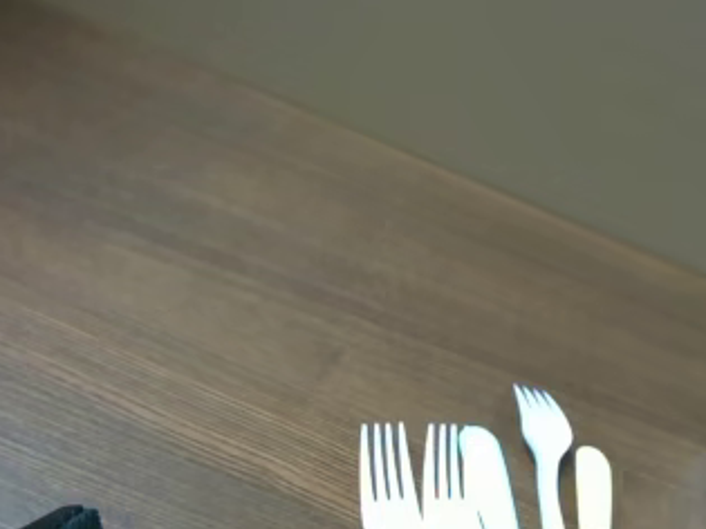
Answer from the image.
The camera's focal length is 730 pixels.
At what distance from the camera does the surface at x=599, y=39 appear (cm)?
53.1 cm.
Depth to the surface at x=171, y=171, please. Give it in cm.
I'd estimate 49.7 cm.
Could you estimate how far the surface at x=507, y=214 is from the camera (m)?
Approximately 0.581 m.
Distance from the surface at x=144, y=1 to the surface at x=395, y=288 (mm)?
That's roughly 364 mm.
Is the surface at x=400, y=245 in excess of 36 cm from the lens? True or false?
True.
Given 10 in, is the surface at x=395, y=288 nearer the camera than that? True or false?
False.
